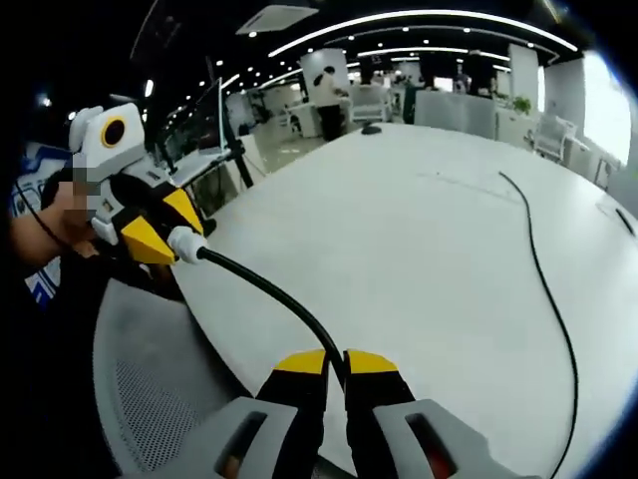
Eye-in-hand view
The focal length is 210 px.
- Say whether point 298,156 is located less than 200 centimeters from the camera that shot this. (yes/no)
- No
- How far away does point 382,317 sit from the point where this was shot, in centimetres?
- The camera sees point 382,317 at a depth of 24.4 centimeters.
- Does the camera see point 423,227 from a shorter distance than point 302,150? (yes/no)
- Yes
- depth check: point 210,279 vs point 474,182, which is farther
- Of the two, point 210,279 and point 474,182, the farther is point 474,182.
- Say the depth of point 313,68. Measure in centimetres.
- Along the camera's viewing axis, point 313,68 is 405.1 centimeters out.
